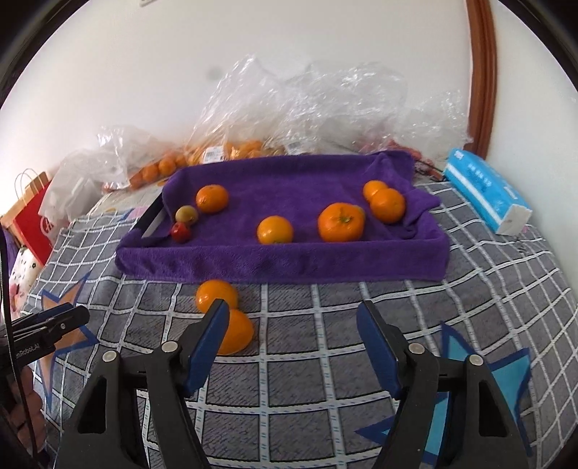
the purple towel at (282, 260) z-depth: 174 millimetres
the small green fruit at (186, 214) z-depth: 237 millimetres
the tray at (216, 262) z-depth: 176 millimetres
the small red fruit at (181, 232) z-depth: 222 millimetres
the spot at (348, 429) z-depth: 95 millimetres
